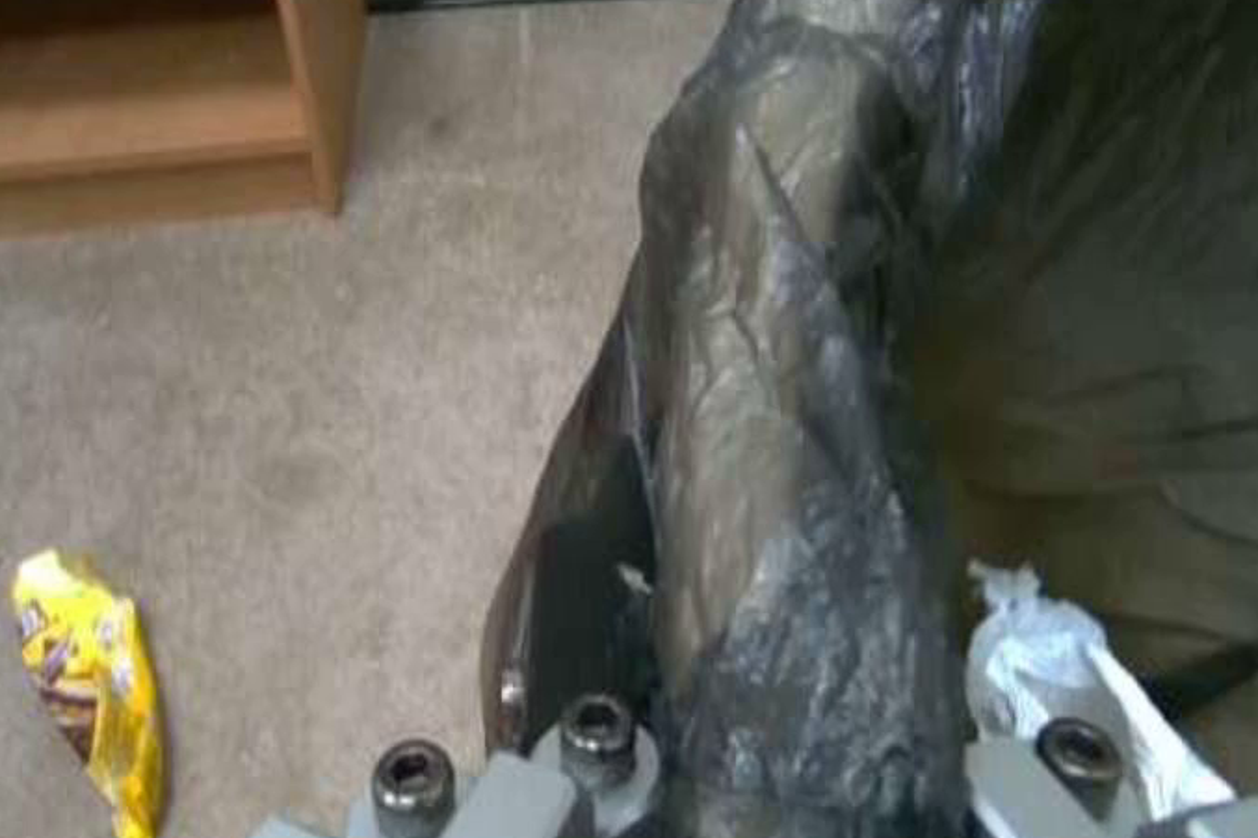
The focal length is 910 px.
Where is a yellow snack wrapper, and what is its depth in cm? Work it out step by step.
Location: (84, 649)
Endpoints: (50, 714), (154, 687)
Span in pixels = sqrt((154 - 50)^2 + (714 - 687)^2) = 107 px
Real span ≈ 7.2 cm
Distance = focal length * real span / span in pixels = 910 * 7.2 / 107 = 61.2 cm
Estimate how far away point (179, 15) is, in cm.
97.6
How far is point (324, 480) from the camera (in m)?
0.714
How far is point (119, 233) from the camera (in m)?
0.891
